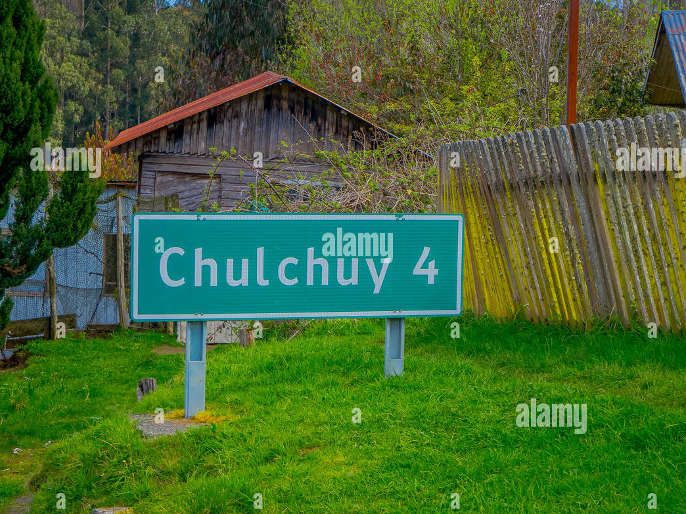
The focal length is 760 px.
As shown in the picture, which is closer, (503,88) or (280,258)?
(280,258)

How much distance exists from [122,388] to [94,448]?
4157 millimetres

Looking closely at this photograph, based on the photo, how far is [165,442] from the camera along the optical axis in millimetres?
5064

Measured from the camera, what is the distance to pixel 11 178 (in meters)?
10.8

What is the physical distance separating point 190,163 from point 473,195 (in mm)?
10657

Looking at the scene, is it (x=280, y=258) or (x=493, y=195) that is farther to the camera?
(x=493, y=195)

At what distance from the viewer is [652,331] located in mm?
6127

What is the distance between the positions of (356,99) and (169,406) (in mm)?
16233

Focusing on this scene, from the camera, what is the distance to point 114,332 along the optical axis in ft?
44.0

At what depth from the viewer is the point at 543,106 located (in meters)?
16.2

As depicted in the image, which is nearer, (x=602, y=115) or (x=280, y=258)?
(x=280, y=258)

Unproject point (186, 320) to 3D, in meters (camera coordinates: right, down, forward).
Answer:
(-1.10, 0.45, 5.38)

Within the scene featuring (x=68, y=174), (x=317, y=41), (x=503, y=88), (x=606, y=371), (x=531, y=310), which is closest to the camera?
(x=606, y=371)

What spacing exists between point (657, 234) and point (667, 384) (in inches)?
57.4

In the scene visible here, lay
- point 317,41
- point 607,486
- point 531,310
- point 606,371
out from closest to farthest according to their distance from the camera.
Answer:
point 607,486
point 606,371
point 531,310
point 317,41

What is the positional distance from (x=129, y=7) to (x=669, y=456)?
192 feet

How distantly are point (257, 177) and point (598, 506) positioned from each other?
29.7 ft

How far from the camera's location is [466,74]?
1858 cm

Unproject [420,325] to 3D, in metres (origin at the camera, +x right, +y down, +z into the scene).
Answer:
(0.79, 0.70, 7.76)

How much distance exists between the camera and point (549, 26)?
53.8ft

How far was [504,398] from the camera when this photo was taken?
17.2 ft

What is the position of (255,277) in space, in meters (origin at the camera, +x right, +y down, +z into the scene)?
(-0.64, 0.15, 5.57)

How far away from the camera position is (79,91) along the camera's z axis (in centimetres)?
5072
